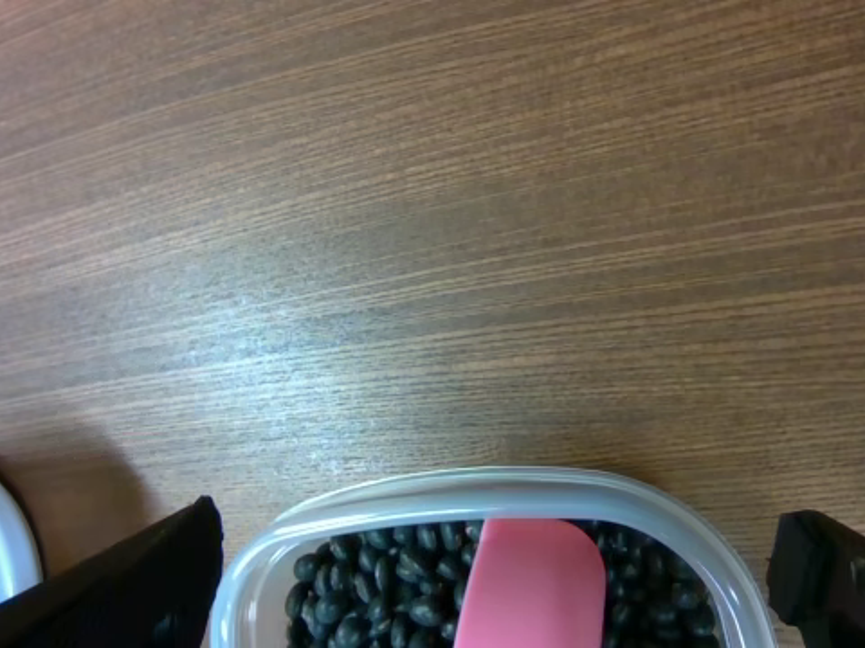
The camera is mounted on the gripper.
What distance along the pointing axis separates the jaws from the pink scoop in cm? Roughly is fine. Answer: 3 centimeters
With a tolerance of 3 centimeters, is the gripper pointed at the pink scoop? Yes or no? Answer: no
